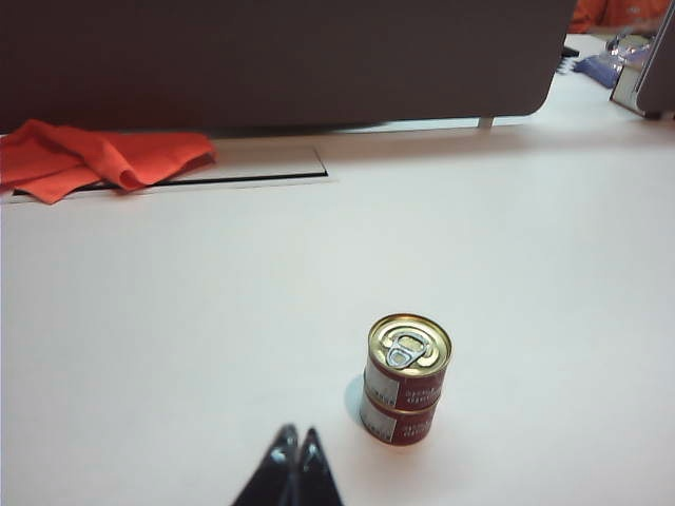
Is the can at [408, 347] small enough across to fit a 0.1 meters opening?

Yes.

